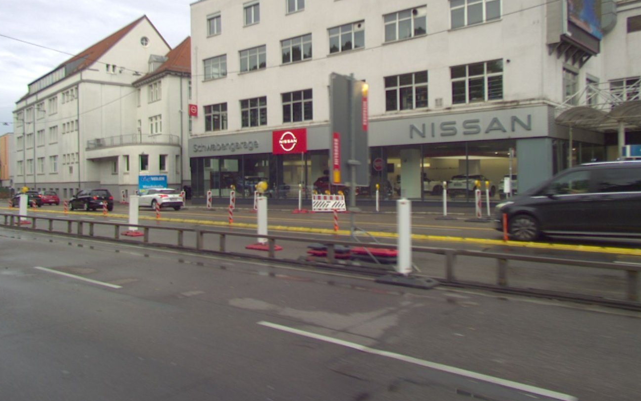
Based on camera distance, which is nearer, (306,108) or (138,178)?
(306,108)

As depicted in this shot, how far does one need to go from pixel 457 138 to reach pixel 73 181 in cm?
4632

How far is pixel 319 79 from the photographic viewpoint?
33.8m

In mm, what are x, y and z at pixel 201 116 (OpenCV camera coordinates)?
(-10103, -6909, 40830)

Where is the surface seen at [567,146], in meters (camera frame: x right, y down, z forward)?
(13.49, -2.90, 28.22)

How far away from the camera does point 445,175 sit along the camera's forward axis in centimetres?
4592

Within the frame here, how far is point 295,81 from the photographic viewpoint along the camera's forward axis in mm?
34963

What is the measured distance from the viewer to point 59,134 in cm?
5967

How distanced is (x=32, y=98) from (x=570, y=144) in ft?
232

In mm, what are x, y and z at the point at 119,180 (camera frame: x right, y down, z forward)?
(-20639, -1995, 49050)

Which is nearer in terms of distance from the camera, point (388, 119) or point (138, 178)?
point (388, 119)

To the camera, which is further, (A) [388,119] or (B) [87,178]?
(B) [87,178]

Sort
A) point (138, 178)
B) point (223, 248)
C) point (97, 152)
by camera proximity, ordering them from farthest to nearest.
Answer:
point (97, 152) > point (138, 178) > point (223, 248)

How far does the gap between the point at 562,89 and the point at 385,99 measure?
9.79 metres

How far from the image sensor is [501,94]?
28.4m

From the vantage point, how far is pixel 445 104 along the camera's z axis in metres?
28.9

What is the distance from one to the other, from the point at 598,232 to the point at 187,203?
24.2m

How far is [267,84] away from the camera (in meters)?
36.5

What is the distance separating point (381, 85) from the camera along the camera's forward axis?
102 ft

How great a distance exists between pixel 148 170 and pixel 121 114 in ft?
41.3

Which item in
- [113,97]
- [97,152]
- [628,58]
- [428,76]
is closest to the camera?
[428,76]

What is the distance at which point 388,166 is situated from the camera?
36.6 m

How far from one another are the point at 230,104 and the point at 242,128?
7.35 feet
